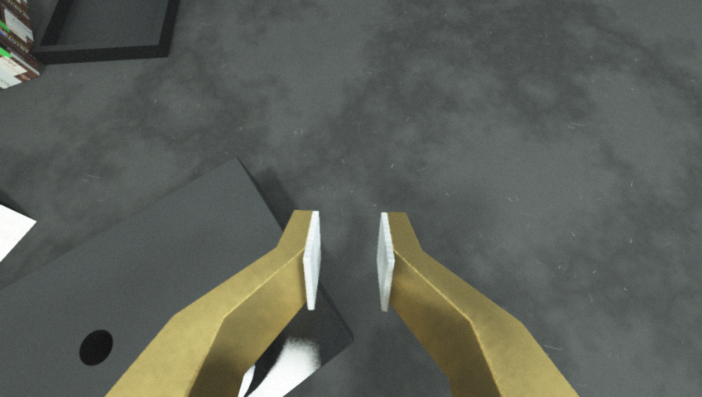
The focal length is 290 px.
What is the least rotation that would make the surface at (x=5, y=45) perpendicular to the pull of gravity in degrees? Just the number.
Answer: 90
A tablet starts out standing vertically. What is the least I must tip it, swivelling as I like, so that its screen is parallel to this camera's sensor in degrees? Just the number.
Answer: 69
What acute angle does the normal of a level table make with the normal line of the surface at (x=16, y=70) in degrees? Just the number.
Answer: 90
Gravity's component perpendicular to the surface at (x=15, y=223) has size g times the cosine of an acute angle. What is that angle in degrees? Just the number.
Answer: 26
